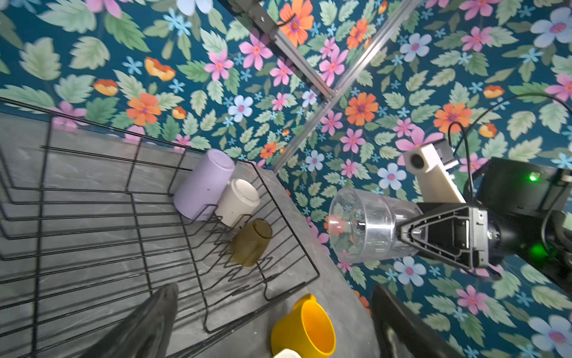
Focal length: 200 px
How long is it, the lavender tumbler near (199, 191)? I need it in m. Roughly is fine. The estimated length of the lavender tumbler near (199, 191) is 0.14 m.
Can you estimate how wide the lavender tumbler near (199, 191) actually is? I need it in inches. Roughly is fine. The lavender tumbler near (199, 191) has a width of 3 in.
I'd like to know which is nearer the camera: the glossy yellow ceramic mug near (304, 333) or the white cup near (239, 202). Between the glossy yellow ceramic mug near (304, 333) and the white cup near (239, 202), the lens is nearest to the glossy yellow ceramic mug.
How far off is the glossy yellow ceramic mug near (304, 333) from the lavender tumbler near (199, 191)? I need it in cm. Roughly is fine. The 3D distance between the lavender tumbler near (199, 191) and the glossy yellow ceramic mug near (304, 333) comes to 30 cm.
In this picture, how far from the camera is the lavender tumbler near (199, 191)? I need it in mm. The z-distance from the camera to the lavender tumbler near (199, 191) is 390 mm.
